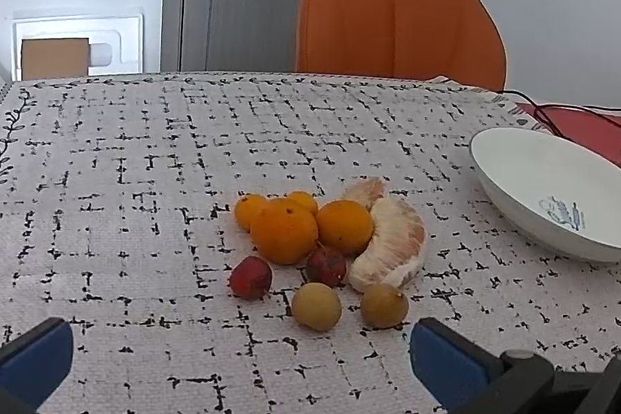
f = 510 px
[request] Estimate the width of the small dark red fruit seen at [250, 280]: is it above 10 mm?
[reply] yes
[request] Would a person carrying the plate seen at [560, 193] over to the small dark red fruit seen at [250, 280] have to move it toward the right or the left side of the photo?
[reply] left
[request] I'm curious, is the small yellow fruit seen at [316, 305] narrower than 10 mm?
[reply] no
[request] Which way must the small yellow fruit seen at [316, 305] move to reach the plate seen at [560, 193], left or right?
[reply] right
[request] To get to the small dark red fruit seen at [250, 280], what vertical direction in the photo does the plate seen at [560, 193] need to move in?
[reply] down
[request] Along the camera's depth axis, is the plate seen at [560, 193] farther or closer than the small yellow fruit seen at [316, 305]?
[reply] farther
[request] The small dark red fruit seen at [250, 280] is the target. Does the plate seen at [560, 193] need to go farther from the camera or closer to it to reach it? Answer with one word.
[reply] closer
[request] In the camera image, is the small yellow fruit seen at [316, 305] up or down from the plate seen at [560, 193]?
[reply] down
